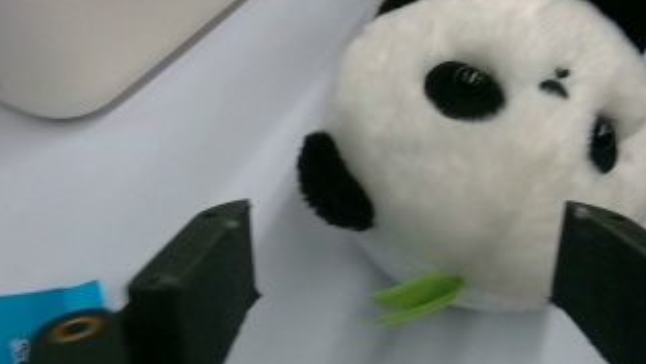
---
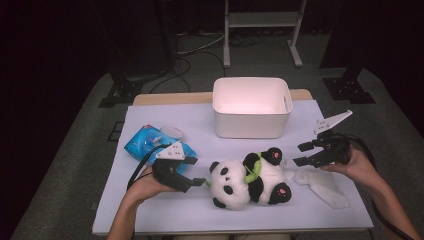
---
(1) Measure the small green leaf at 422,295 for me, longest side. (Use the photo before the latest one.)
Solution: Approximately 0.029 m
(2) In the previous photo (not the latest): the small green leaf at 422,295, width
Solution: Approximately 0.011 m
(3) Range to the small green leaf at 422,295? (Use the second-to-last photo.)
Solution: Approximately 0.151 m
